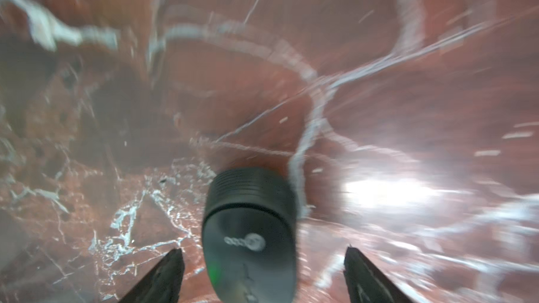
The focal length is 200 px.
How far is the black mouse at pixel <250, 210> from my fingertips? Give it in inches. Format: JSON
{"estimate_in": 0.8}

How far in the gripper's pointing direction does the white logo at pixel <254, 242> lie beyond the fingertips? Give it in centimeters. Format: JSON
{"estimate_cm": 1.1}

